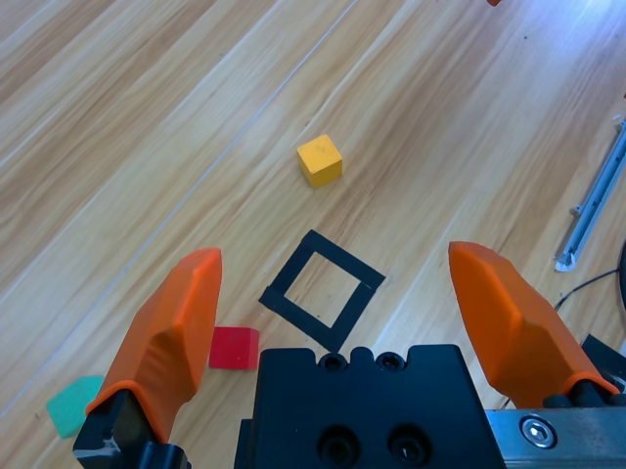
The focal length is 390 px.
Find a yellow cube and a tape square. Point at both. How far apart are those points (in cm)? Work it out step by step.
Yellow cube: at (320, 159), depth ≈ 43.8 cm
Tape square: at (287, 265), depth ≈ 43.9 cm
Difference across the image ≈ 12.6 cm
Depth difference = 43.9 - 43.8 = 0.1 cm
Distance = sqrt(difference across the image^2 + depth difference^2) = sqrt(12.6^2 + 0.1^2) = 12.6 cm
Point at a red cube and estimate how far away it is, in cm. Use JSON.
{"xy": [235, 350], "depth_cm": 37.2}
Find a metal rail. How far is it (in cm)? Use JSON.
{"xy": [593, 201], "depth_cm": 42.7}
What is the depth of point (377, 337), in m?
0.406
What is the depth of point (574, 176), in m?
0.451
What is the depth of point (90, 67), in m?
0.559
